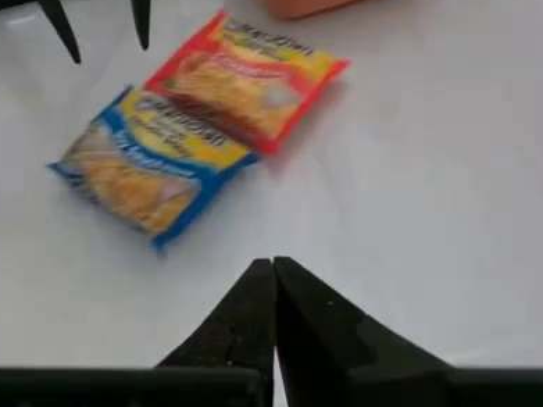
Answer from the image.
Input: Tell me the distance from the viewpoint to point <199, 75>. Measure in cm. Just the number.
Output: 39.0
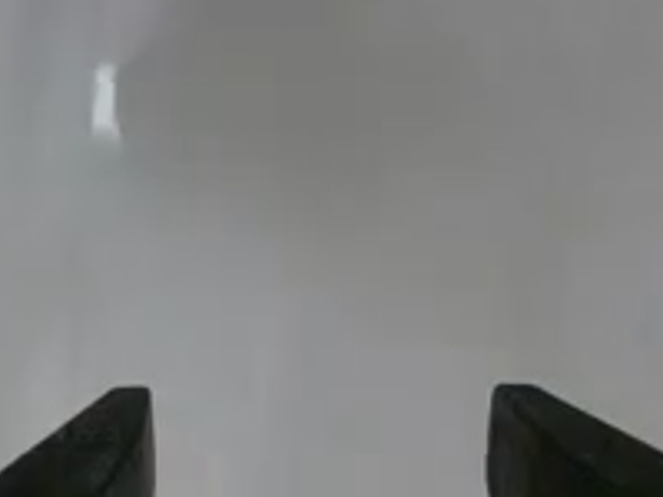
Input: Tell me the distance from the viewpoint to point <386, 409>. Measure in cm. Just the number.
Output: 24.3
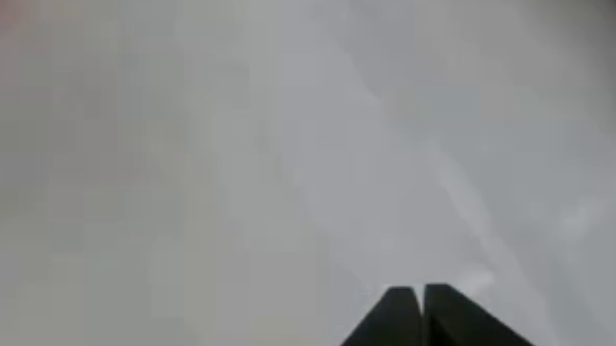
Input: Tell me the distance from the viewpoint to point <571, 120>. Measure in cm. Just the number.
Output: 23.9
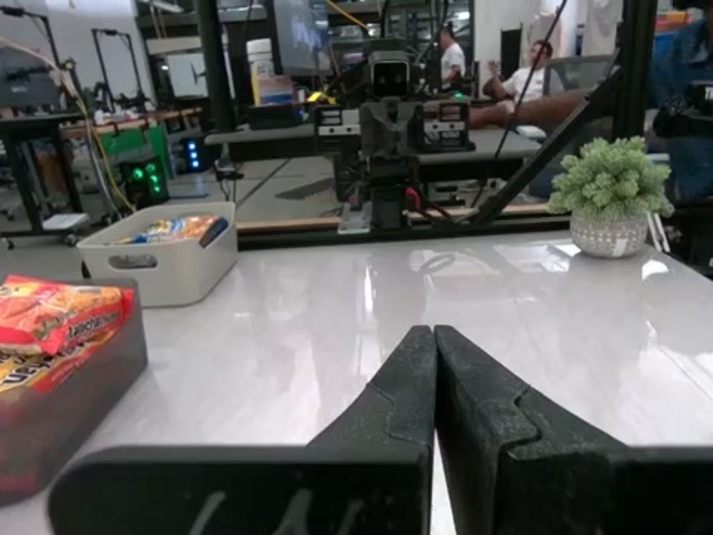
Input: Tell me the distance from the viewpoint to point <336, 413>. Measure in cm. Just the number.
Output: 36.7
